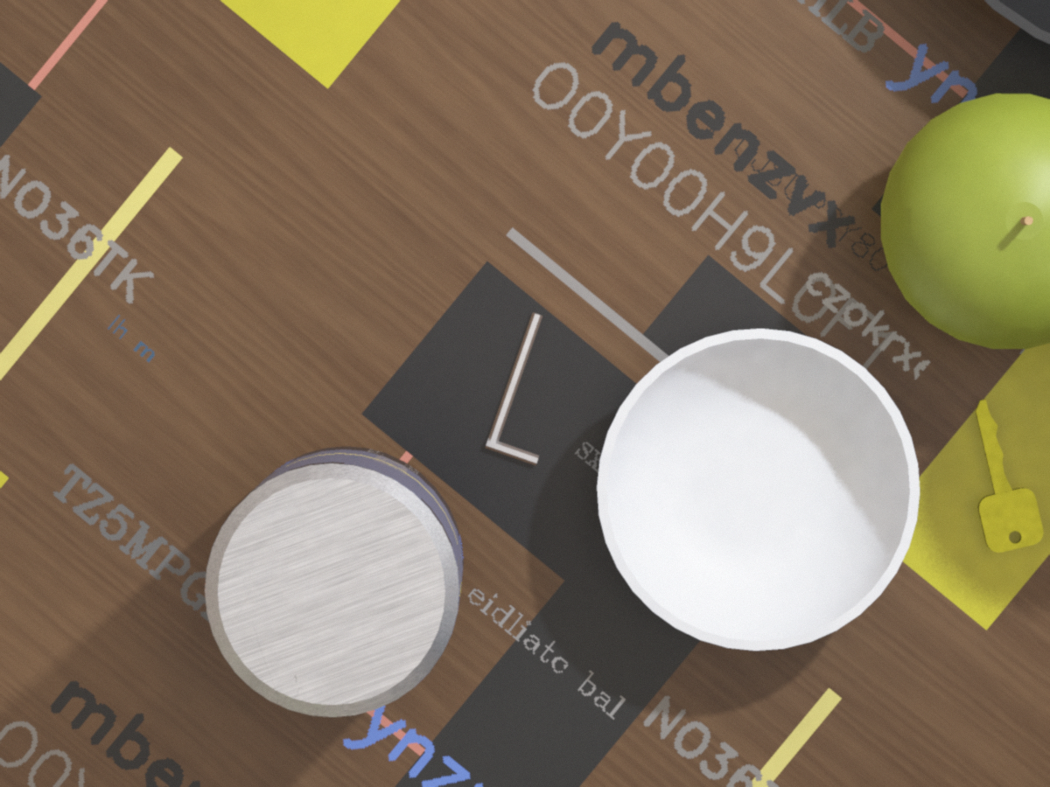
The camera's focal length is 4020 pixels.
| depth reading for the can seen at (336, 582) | 116 centimeters |
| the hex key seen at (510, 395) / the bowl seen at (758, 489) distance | 8 centimeters |
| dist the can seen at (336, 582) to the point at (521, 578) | 12 centimeters |
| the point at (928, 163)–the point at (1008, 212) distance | 3 centimeters |
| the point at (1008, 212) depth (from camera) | 120 centimeters |
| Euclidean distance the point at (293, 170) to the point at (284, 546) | 16 centimeters |
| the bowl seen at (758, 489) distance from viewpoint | 127 centimeters |
